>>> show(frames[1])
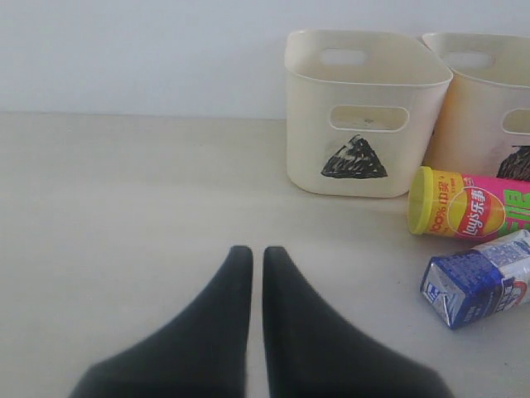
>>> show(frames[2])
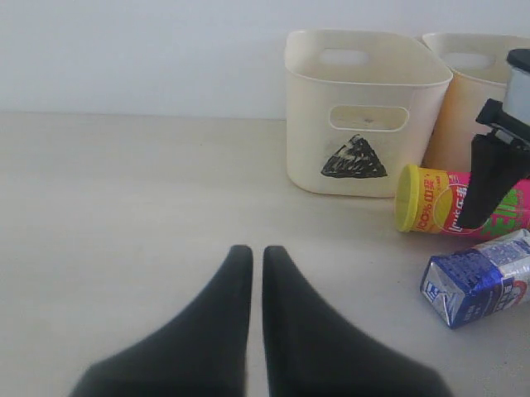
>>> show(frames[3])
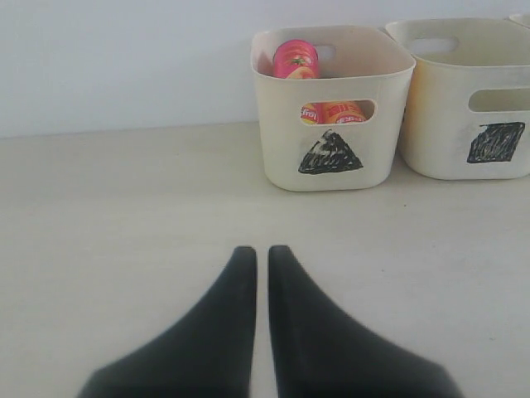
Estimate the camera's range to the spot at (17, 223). approximately 17.9 inches
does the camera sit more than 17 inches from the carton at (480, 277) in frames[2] no
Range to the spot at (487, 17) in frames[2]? approximately 23.9 inches
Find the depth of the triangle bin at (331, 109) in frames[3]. approximately 19.1 inches
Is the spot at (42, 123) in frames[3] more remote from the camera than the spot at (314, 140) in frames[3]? yes
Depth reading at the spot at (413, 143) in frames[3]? approximately 19.9 inches
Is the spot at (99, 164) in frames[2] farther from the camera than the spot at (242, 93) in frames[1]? no
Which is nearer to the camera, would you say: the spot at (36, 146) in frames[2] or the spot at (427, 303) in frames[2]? the spot at (427, 303) in frames[2]
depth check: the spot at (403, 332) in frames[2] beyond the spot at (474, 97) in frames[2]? no
